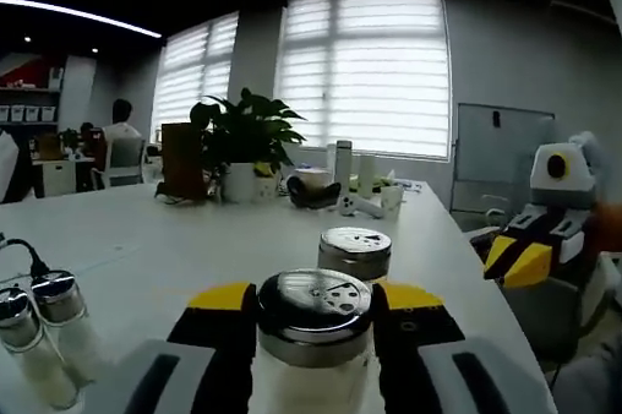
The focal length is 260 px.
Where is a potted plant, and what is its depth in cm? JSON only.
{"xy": [247, 135], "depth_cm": 77.2}
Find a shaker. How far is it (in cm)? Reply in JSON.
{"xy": [355, 251], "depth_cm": 16.1}
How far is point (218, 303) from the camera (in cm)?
8.2
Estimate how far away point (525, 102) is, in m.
1.614
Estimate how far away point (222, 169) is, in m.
0.760
